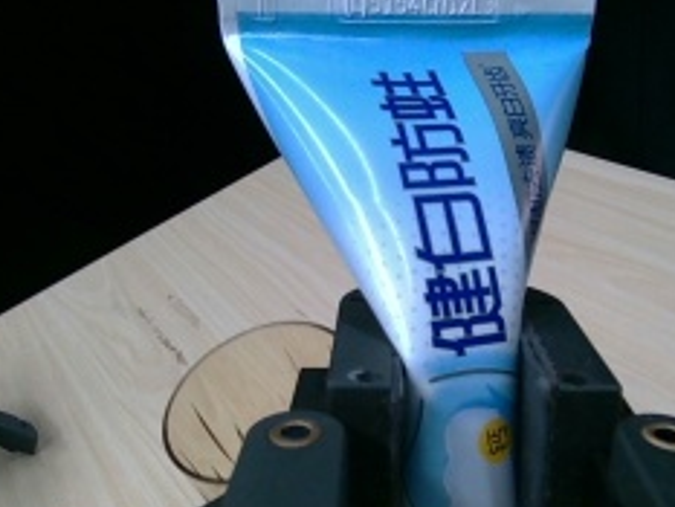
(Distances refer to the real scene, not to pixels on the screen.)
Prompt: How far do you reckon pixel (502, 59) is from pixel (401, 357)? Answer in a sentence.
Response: The distance separating pixel (502, 59) and pixel (401, 357) is roughly 5.0 cm.

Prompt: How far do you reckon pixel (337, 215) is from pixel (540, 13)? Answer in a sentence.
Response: The distance separating pixel (337, 215) and pixel (540, 13) is roughly 4.9 cm.

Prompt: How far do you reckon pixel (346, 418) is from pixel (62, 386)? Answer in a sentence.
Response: The distance separating pixel (346, 418) and pixel (62, 386) is roughly 42.1 cm.

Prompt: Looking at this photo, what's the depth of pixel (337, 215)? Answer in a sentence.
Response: As far as I can tell, pixel (337, 215) is 9.0 cm from the camera.

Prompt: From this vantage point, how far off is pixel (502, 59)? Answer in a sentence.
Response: Relative to the camera, pixel (502, 59) sits at a depth of 9.8 cm.

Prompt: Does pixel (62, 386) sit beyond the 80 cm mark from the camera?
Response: no

